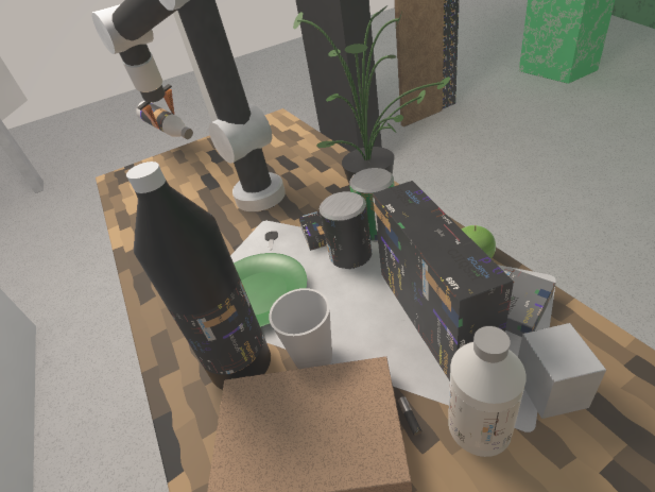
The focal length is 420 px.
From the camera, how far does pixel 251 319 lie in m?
0.521

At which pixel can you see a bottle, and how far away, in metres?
[166, 122], 1.099 metres

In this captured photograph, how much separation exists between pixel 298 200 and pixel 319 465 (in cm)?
55.8

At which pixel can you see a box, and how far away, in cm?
[437, 272], 44.0 cm

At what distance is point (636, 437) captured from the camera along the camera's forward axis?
1.428 feet

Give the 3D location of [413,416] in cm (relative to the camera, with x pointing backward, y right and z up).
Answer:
(-48.2, 9.9, -19.5)

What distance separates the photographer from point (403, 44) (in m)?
2.388

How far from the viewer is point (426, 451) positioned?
18.11 inches

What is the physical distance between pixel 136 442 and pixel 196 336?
1095 millimetres

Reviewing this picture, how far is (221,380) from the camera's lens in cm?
54.4

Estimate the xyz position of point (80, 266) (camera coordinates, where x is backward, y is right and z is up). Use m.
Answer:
(-2.111, -1.237, -0.101)

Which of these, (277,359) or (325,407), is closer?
(325,407)

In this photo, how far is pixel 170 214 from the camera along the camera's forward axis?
0.403 meters

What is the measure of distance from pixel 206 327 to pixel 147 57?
0.761m

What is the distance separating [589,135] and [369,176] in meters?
2.134

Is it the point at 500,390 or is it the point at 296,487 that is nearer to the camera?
the point at 500,390

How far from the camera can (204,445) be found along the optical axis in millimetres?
507

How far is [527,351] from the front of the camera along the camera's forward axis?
464 mm

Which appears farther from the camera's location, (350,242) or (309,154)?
(309,154)

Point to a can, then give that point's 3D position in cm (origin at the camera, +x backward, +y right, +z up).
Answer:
[346,230], at (-64.0, 2.9, 2.4)
